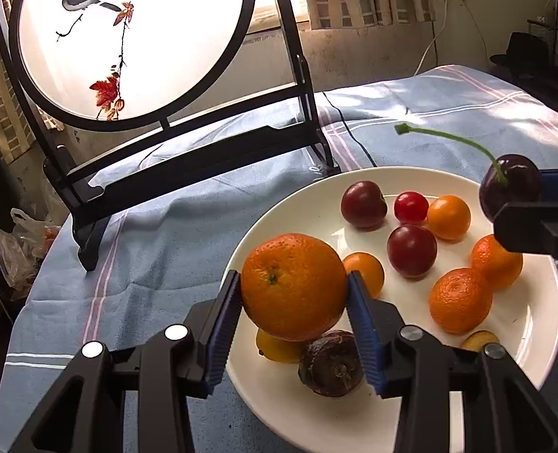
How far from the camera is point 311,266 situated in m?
0.105

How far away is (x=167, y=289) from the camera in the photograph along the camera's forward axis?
0.269 meters

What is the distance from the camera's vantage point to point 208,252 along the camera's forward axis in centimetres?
29.6

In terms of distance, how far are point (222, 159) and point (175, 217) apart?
3.66 inches

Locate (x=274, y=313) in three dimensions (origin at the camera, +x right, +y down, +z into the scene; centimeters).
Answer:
(-0.2, 3.2, 10.2)

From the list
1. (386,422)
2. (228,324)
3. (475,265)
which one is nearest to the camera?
(228,324)

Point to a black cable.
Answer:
[350, 133]

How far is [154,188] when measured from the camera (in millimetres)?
350

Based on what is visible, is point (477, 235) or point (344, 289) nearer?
point (344, 289)

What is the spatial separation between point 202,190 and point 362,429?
33.4 centimetres

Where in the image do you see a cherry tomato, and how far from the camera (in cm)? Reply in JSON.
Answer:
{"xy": [411, 207], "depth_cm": 22.8}

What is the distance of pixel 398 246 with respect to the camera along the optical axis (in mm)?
195

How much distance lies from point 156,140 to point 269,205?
0.518ft

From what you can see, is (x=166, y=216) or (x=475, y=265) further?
(x=166, y=216)

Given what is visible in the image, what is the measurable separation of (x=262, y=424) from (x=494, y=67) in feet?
4.534

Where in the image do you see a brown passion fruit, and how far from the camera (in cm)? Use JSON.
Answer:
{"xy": [331, 364], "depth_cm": 14.7}

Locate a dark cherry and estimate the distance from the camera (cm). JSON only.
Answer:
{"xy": [511, 185], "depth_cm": 7.8}

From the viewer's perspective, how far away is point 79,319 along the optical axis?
0.258m

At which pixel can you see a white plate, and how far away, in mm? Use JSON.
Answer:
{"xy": [297, 410], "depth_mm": 147}

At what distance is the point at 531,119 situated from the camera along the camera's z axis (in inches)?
11.95

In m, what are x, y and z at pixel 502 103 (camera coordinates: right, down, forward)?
(0.393, -0.210, 0.358)

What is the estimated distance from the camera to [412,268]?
0.191 m

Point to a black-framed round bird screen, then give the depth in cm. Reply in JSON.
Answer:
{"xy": [133, 11], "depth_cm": 21.4}
